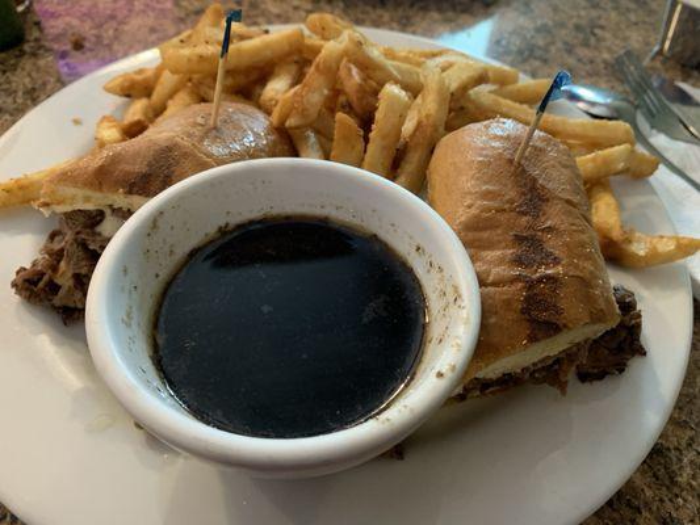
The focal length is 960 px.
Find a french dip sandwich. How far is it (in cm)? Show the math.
Position in the image: (531, 260)
Endpoints: (478, 124), (581, 376)
Span in the image = √((581 − 478)² + (376 − 124)²) = 272 px
Physical span ≈ 7.4 cm
Depth = focal length × physical span ÷ span in the image = 960 × 7.4 ÷ 272 = 26.1 cm
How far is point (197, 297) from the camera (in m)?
0.253
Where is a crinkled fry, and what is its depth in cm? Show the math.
Position in the image: (424, 130)
Endpoints: (409, 189), (439, 70)
Span in the image = √((439 − 409)² + (189 − 70)²) = 123 px
Physical span ≈ 4.0 cm
Depth = focal length × physical span ÷ span in the image = 960 × 4.0 ÷ 123 = 31.2 cm
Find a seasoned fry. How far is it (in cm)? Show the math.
Position in the image: (556, 121)
Endpoints: (470, 100), (633, 141)
Span in the image = √((633 − 470)² + (141 − 100)²) = 168 px
Physical span ≈ 5.6 cm
Depth = focal length × physical span ÷ span in the image = 960 × 5.6 ÷ 168 = 32.0 cm
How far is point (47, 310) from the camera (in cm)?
28.1
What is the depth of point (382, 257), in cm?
26.2
